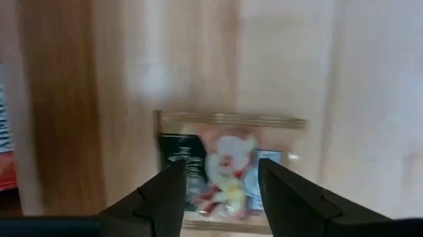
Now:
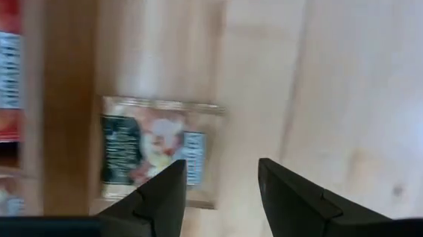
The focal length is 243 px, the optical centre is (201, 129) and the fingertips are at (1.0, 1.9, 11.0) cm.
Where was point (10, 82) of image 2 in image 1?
out of view
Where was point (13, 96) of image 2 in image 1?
[4, 137]
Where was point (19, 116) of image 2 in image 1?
[15, 159]
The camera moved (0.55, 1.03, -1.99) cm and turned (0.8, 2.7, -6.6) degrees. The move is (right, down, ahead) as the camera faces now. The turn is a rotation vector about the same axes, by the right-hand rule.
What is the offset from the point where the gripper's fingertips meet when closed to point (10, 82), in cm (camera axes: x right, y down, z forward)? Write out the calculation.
Match in image 1: out of view, so can't triangulate
Estimated depth ≈ 10.3 cm
Right of the camera = (x − centre x) × depth ÷ focal length = (10 − 201) × 10.3 ÷ 243 = -8.1 cm
Down from the camera = (y − centre y) × depth ÷ focal length = (82 − 129) × 10.3 ÷ 243 = -2.0 cm
From the fingertips = (right, down, depth) − fingertips = (-8.1, -2.0, 10.3) − (1.0, 1.9, 11.0) = (-9.1, -3.9, -0.7) cm
Between the fingers? no
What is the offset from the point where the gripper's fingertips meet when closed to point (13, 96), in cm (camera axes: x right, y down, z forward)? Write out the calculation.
Match in image 1: (4, 137)
Lens distortion: small
Corrected for the turn = (4, 137) rotated by (-0.8, -2.7, 6.6) degrees = (-15, 116)
Parallax in x = -15 − 13 = -28 px
Pixels from centre = -15 − 201 = -216 px
Depth = (focal length × move right − pixels from centre × move ahead) ÷ parallax = (243 × 0.55 − (-216) × (-1.99)) ÷ (-28) = (133.65 − 429.84) ÷ (-28) = -296.19 ÷ (-28) = 10.6 cm
Right of the camera = (x − centre x) × depth ÷ focal length = (13 − 201) × 10.6 ÷ 243 = -8.2 cm
Down from the camera = (y − centre y) × depth ÷ focal length = (96 − 129) × 10.6 ÷ 243 = -1.4 cm
From the fingertips = (right, down, depth) − fingertips = (-8.2, -1.4, 10.6) − (1.0, 1.9, 11.0) = (-9.2, -3.3, -0.4) cm
Between the fingers? no
